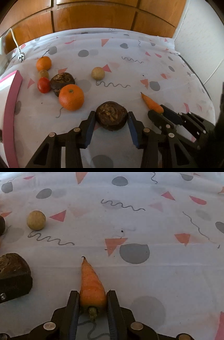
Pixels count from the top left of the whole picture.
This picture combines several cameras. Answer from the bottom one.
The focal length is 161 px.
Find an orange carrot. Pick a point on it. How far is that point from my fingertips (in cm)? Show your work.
Where the fingertips would meet: pixel (93, 296), depth: about 12.9 cm
Orange carrot: pixel (91, 287), depth: about 11.5 cm
Ahead = object depth - fingertip depth = 11.5 - 12.9 = -1.4 cm
Right of the fingertips: about -0.2 cm
Down from the fingertips: about -1.1 cm
Total distance = sqrt(ahead^2 + right^2 + down^2) = sqrt((-1.4)^2 + (-0.2)^2 + (-1.1)^2) = 1.8 cm
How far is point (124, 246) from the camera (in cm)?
16.5
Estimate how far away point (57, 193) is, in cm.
25.9
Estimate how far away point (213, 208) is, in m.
0.216
